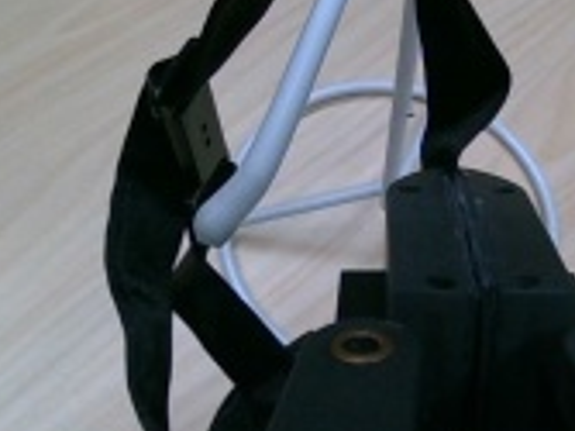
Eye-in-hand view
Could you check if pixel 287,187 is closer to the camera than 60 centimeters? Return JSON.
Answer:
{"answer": true}
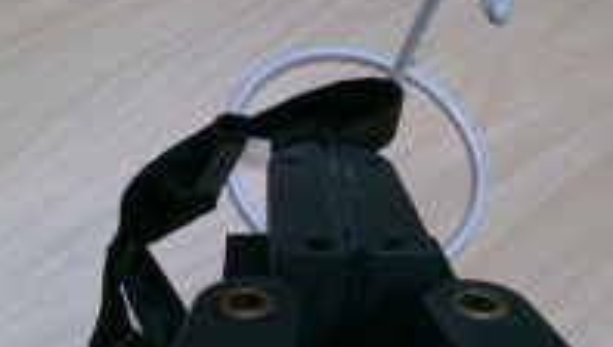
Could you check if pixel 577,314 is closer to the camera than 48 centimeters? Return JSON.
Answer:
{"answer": true}
